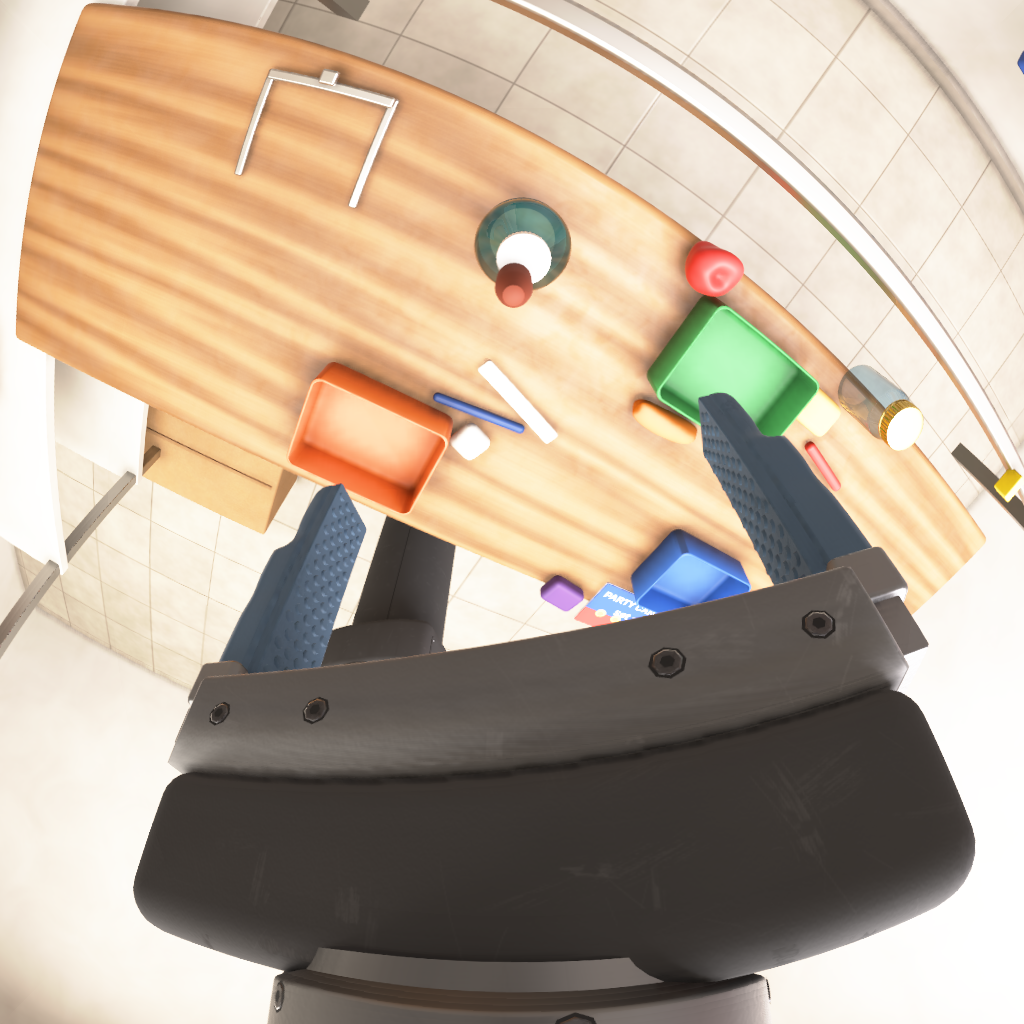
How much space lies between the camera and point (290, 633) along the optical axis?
0.112 m

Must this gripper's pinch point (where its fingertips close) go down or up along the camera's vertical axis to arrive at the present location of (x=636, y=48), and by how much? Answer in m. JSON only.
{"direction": "up", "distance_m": 0.219}

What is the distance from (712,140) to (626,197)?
2.838 feet

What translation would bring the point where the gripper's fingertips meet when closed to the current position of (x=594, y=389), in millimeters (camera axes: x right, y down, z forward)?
(89, -122, 400)

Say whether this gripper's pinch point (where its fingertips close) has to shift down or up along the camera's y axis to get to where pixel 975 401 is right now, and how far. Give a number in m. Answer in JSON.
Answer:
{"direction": "up", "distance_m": 0.073}

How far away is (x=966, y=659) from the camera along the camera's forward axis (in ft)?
4.459

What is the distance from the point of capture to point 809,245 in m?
1.079

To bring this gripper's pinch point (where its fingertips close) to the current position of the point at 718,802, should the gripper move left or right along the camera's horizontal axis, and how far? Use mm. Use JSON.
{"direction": "right", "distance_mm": 19}

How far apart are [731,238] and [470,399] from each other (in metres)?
0.981

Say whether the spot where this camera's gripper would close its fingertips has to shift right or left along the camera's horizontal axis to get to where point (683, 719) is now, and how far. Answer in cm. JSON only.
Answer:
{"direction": "right", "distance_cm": 1.7}

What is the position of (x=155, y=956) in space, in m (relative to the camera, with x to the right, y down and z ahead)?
(-1.597, 1.991, 1.276)

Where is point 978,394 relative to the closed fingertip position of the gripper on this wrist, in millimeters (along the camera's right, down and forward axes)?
(364, -78, 125)

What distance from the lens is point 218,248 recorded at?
1.464 feet

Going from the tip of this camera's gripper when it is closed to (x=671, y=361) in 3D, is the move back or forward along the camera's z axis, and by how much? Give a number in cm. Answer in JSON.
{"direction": "forward", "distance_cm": 33.4}

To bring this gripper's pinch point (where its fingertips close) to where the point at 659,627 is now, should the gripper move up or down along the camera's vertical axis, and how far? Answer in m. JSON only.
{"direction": "down", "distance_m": 0.029}

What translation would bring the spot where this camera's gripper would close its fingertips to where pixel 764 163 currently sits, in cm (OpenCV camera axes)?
(13.5, -17.6, 5.8)

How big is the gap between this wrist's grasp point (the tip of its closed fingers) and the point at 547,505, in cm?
49.7

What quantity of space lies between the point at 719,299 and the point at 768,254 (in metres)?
0.886

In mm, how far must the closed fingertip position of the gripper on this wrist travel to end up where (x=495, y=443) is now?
448

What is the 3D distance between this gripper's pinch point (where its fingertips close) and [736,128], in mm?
226
